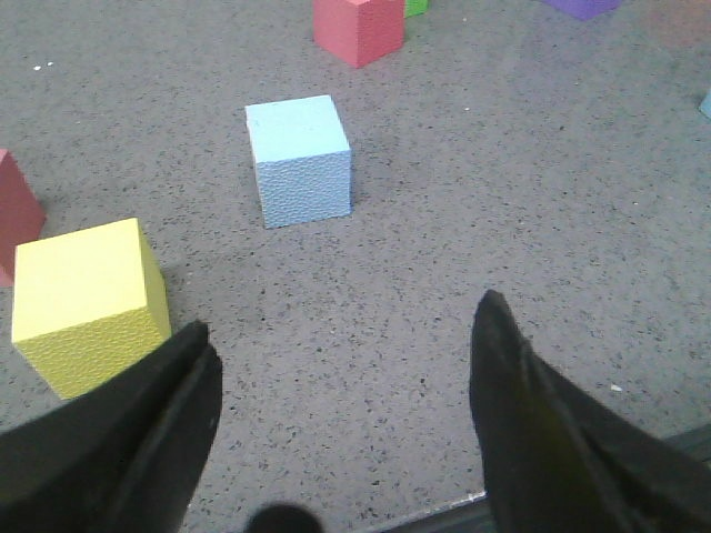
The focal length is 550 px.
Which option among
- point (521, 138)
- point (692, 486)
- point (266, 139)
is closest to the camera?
point (692, 486)

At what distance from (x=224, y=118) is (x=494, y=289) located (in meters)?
0.262

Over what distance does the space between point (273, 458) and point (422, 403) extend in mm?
82

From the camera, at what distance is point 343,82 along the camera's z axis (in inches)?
19.32

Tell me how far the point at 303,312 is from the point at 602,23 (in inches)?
17.61

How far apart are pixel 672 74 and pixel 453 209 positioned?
0.275 metres

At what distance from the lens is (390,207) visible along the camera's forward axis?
0.389 m

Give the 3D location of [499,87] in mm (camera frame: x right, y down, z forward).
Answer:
(127, -139, 486)

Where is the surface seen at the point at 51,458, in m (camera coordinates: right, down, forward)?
(-0.036, 0.025, 0.066)

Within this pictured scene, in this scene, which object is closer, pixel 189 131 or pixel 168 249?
pixel 168 249

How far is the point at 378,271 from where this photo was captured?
352 millimetres

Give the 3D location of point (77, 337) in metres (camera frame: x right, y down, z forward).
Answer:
(-0.132, 0.044, 0.261)

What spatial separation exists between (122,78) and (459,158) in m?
0.307

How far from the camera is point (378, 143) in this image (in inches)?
17.12

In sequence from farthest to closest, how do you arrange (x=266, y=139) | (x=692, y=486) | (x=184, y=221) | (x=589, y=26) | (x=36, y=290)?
(x=589, y=26) → (x=184, y=221) → (x=266, y=139) → (x=36, y=290) → (x=692, y=486)

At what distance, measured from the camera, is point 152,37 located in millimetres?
540

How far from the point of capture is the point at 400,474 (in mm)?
269

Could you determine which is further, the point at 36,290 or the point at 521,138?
the point at 521,138

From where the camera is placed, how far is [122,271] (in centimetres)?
27.4

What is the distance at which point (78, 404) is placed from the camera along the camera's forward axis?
0.255 ft

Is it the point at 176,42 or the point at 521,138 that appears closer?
the point at 521,138

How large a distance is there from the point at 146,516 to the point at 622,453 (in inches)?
2.67

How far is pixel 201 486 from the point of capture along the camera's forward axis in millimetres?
265
